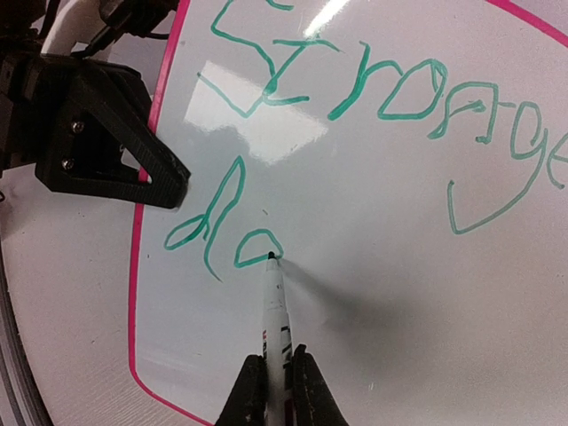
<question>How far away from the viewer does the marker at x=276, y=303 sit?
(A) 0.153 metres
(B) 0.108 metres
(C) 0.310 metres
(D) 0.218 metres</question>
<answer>(B)</answer>
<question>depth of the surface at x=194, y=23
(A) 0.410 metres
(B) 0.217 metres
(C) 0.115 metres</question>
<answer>(C)</answer>
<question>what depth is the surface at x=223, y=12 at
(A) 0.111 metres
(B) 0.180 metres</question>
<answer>(A)</answer>
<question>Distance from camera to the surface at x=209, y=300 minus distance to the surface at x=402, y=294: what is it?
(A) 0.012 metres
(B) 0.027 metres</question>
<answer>(B)</answer>
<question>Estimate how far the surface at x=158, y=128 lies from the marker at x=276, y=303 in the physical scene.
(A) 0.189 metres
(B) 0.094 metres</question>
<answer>(B)</answer>
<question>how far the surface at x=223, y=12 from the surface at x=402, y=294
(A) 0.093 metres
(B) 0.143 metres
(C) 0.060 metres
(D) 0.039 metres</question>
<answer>(B)</answer>
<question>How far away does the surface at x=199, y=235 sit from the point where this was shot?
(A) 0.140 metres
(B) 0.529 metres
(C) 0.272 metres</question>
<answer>(A)</answer>
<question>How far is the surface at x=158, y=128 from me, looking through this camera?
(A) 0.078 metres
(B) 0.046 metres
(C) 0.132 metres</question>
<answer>(C)</answer>
